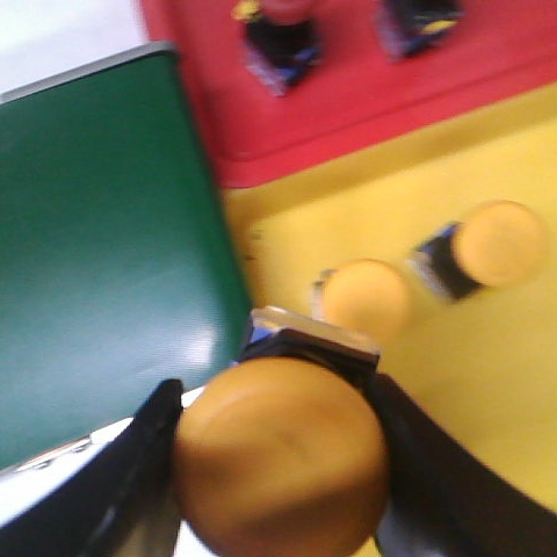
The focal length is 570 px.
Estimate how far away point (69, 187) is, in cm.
24.8
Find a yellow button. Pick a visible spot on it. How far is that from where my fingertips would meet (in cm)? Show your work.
Where the fingertips would meet: at (285, 421), depth ≈ 11.7 cm
Yellow button: at (500, 243), depth ≈ 24.1 cm
Ahead = object depth − fingertip depth = 24.1 − 11.7 = 12.4 cm
Right of the fingertips ≈ 9.3 cm
Down from the fingertips ≈ -4.1 cm
Straight-line distance = √(ahead² + right² + down²) = √(12.4² + 9.3² + (-4.1)²) = 16.0 cm
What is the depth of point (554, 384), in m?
0.31
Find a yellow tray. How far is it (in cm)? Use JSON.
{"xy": [528, 370], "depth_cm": 30.8}
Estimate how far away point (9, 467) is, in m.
0.23
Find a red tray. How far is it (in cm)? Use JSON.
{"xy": [511, 46], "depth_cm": 33.4}
